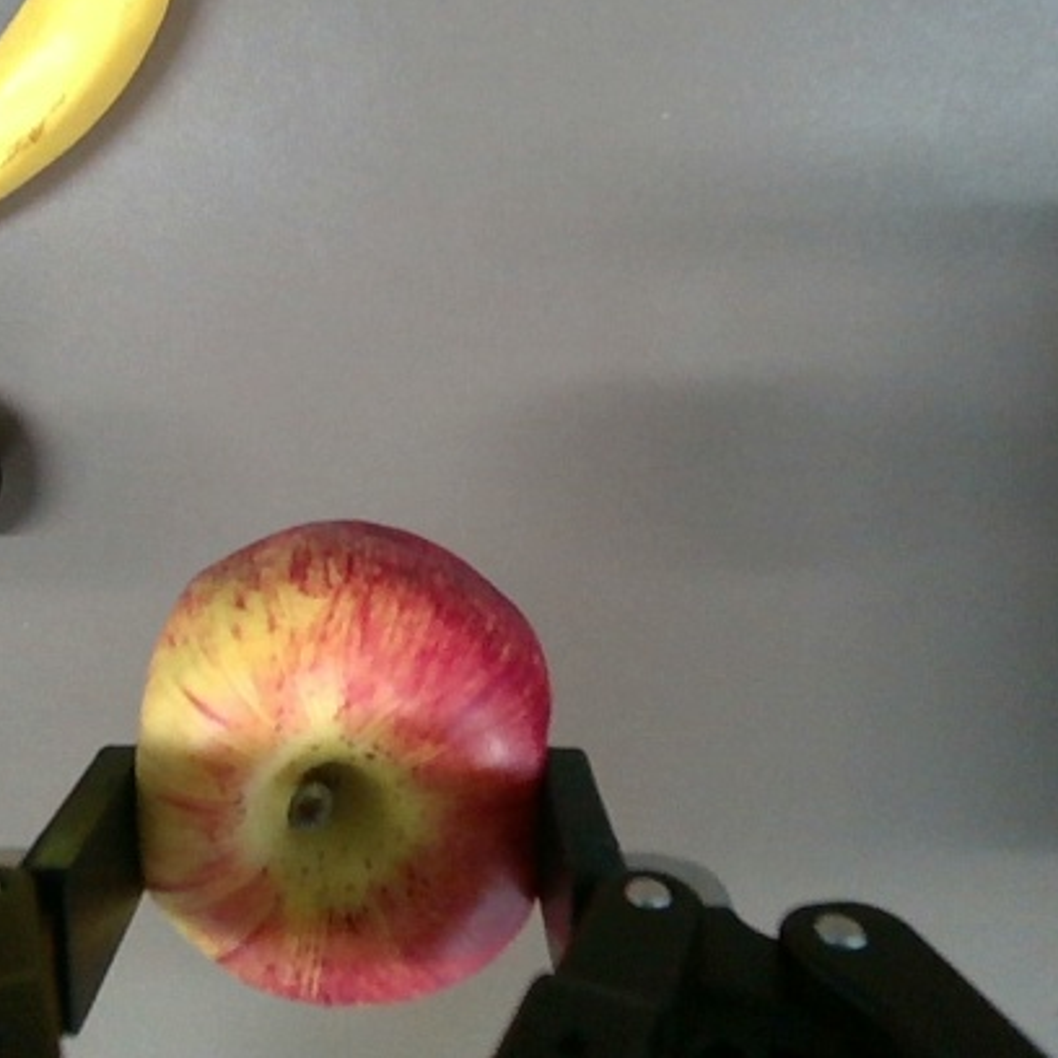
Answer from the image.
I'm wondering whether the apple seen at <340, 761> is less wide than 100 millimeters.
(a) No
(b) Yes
(b) Yes
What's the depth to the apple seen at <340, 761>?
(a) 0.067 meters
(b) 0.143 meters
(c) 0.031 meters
(b) 0.143 meters
